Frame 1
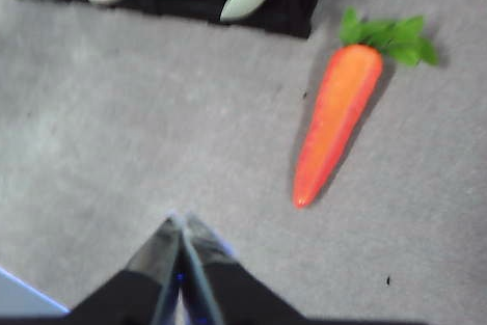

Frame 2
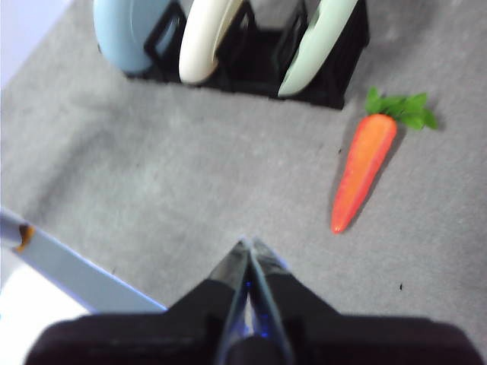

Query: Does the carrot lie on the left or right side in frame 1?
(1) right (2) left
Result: 1
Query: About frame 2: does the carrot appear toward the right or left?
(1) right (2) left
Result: 1
